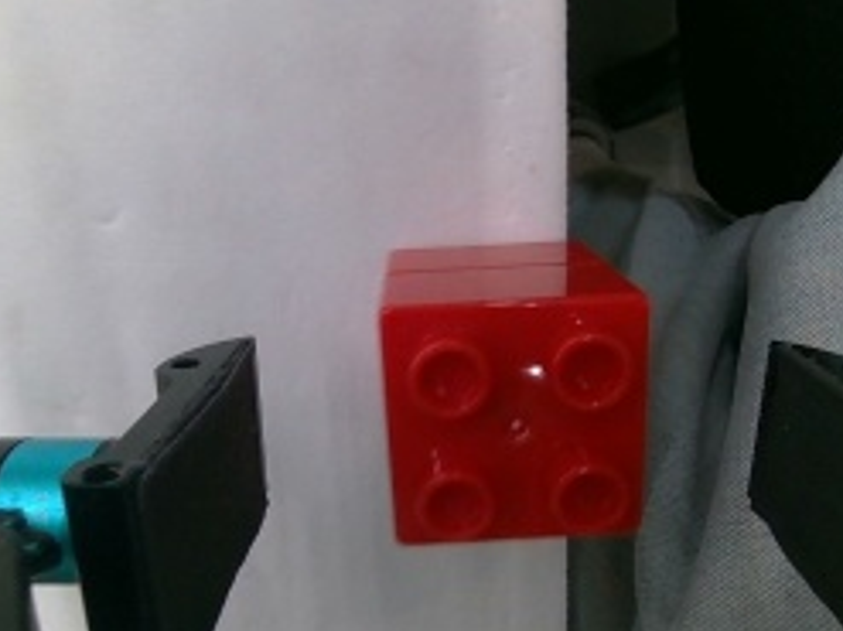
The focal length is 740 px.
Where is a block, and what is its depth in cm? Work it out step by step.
Pixel: (513, 322)
Opposite edges: (387, 397), (646, 385)
Span in the image = sqrt((646 - 387)^2 + (397 - 385)^2) = 259 px
Physical span: about 3.1 cm
Distance from the camera = focal length * physical span / span in the image = 740 * 3.1 / 259 = 8.9 cm
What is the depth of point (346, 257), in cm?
12.5
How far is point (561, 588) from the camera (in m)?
0.14
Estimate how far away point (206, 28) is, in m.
0.12
